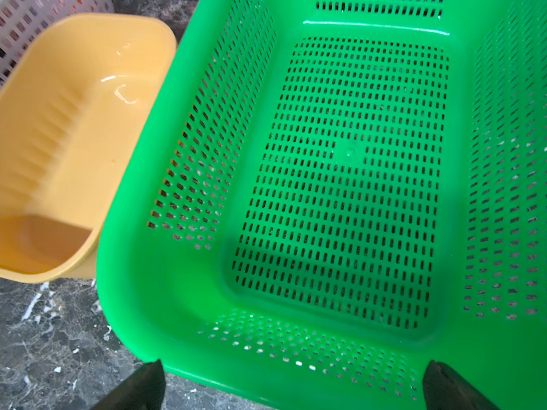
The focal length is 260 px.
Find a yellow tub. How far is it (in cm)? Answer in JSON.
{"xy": [25, 194], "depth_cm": 26.9}
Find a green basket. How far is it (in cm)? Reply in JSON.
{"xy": [364, 217], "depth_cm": 23.7}
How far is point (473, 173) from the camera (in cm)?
22.1
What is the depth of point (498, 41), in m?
0.23
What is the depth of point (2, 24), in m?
0.24
